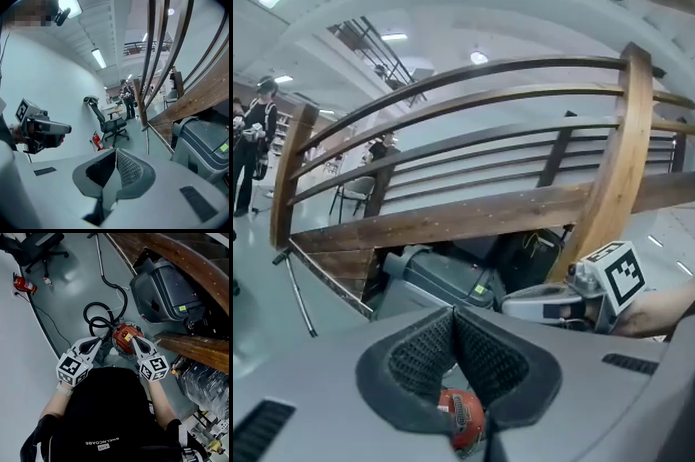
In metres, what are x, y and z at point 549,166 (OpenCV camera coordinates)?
(1.062, -0.797, 1.891)

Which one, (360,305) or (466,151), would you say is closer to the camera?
(360,305)

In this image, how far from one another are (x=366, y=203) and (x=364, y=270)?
1724 millimetres

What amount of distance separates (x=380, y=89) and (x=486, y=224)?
13.977 feet

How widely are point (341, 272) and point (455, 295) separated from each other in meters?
0.953

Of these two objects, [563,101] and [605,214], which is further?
[563,101]

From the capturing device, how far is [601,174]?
2.169 feet

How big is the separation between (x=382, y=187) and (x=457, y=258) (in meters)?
1.919

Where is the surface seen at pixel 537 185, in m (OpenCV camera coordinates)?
(0.918, -0.564, 1.953)

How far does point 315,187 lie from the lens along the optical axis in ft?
2.976

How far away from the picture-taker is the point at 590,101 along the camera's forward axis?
1897 millimetres

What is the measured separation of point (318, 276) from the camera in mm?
1126

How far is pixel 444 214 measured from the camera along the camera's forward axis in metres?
0.875

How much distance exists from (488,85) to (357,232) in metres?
3.340

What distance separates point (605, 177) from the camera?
0.627 m

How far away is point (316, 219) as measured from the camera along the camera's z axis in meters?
1.917

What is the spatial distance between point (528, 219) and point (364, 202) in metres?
2.693

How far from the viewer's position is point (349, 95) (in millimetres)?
2689

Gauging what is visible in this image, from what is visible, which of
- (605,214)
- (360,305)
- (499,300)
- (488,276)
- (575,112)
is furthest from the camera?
(575,112)

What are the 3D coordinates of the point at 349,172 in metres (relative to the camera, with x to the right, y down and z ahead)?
(-0.683, -0.347, 0.837)

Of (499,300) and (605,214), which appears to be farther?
(499,300)

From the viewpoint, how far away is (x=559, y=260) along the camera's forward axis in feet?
2.524

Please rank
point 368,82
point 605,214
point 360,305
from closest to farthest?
point 605,214 < point 360,305 < point 368,82
